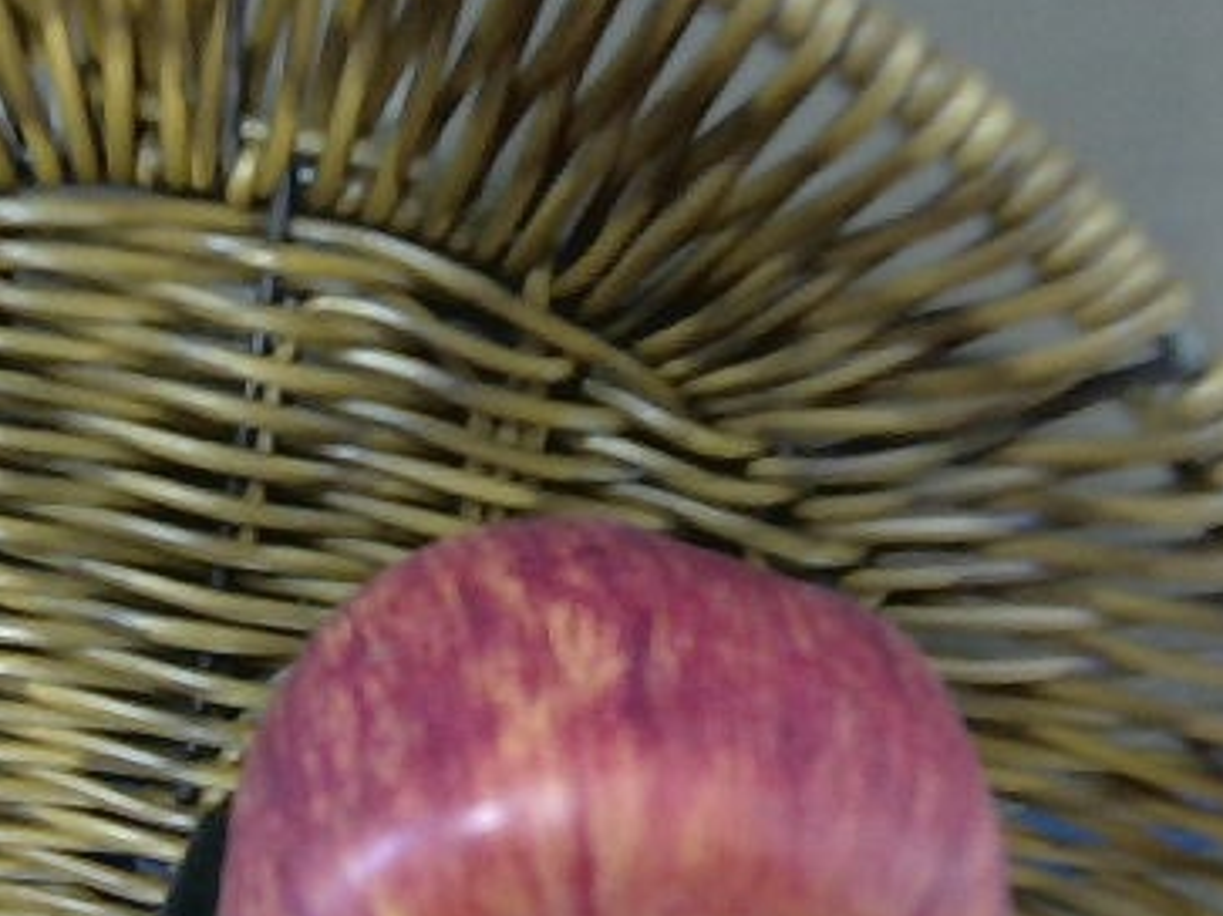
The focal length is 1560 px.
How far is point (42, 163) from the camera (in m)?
0.159
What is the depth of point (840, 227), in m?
0.143
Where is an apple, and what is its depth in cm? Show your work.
Pixel: (618, 894)
Edges: (227, 857), (1002, 857)
Apparent size = 1002 - 227 = 775 px
Physical size ~ 5.6 cm
Depth = focal length * physical size / apparent size = 1560 * 5.6 / 775 = 11.3 cm
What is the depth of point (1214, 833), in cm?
15.5
